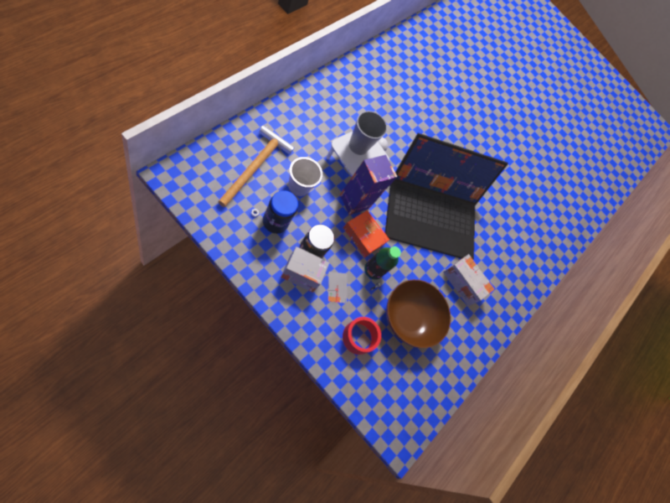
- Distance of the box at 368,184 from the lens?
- Roughly 1.31 m.
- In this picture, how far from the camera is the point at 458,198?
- 1.58 m.
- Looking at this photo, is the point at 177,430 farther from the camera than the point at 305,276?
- Yes
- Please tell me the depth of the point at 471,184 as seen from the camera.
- 1.54 m.
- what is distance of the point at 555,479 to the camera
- Roughly 2.22 m.
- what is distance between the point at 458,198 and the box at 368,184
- Around 0.42 m.
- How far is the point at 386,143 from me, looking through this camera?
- 1.54 m from the camera.
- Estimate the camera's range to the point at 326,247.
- 1.29 m from the camera.
